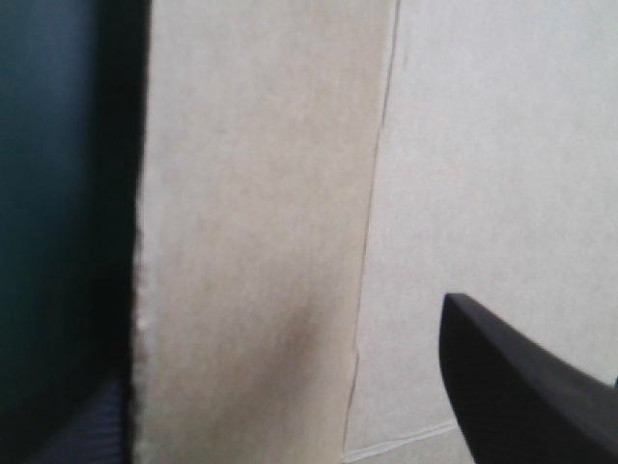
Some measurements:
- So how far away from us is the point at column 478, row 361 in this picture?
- Estimated at 0.097m.
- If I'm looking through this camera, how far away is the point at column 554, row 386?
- Somewhere near 0.076m.
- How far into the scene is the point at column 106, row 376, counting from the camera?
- Depth: 0.083m.
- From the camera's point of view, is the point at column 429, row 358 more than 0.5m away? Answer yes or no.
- no
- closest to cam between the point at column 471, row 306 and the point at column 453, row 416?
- The point at column 471, row 306 sits closer.
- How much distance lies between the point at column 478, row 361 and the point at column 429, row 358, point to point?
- Roughly 0.128m.
